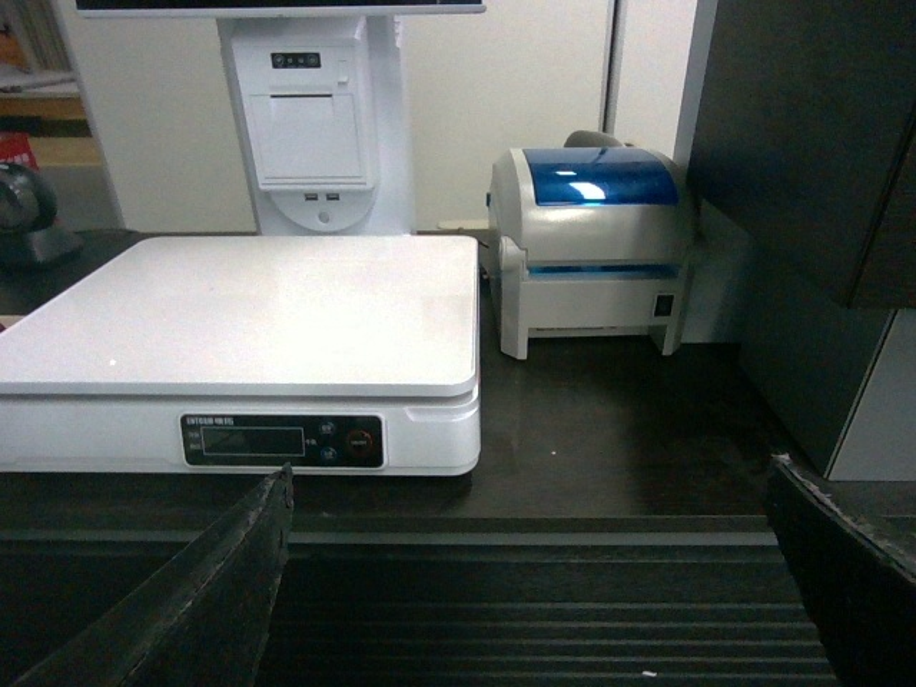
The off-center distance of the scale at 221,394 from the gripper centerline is 0.169 metres left.
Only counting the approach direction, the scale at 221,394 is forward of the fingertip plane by 0.225 metres.
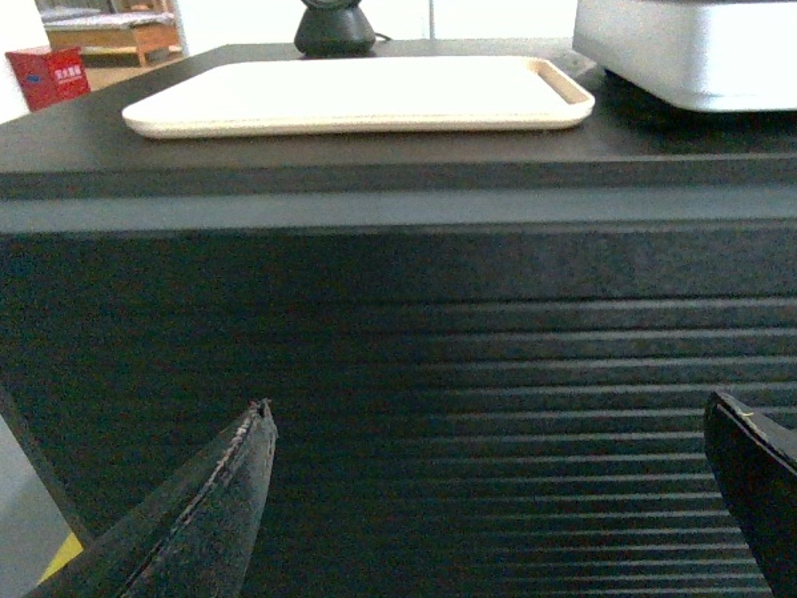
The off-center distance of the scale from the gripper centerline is 0.128 metres right.
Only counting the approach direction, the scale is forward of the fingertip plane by 0.236 metres.
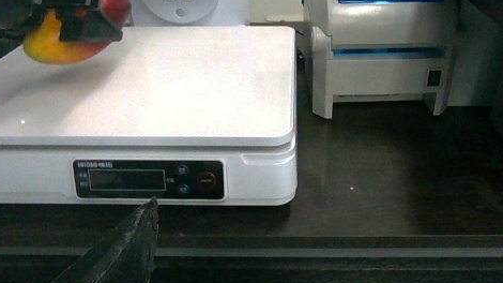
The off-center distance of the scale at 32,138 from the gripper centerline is 0.231 metres left.
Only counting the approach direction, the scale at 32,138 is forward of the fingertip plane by 0.227 metres.
